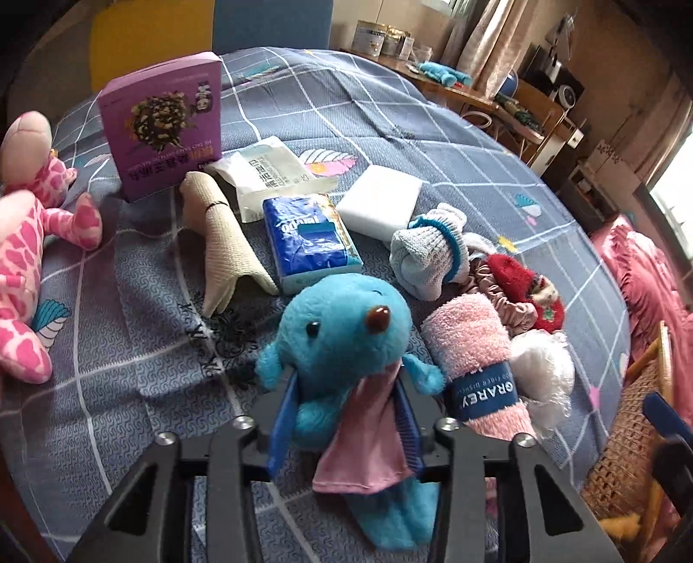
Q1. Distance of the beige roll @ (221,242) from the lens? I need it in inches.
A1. 5.3 in

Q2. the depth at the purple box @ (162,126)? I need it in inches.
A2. 5.5 in

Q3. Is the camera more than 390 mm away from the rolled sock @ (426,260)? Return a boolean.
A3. False

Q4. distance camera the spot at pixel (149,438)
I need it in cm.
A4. 10.1 cm

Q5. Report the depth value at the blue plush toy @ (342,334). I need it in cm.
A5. 9.7 cm

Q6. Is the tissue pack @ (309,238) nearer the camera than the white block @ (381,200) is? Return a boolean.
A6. True

